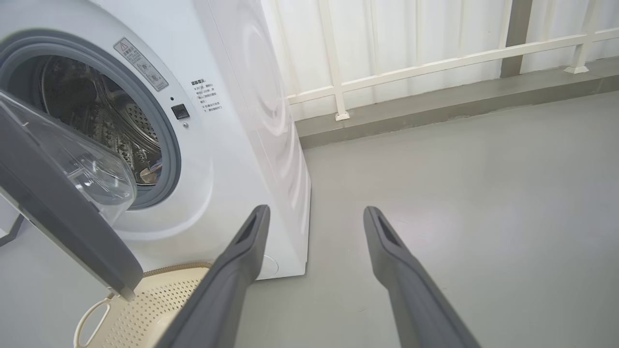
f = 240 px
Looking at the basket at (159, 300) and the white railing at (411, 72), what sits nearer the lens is the basket.
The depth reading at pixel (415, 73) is 103.6 centimetres.
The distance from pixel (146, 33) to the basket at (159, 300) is 57.1 centimetres.
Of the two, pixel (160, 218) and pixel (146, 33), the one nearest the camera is pixel (146, 33).
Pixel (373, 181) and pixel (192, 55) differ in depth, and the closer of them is pixel (192, 55).
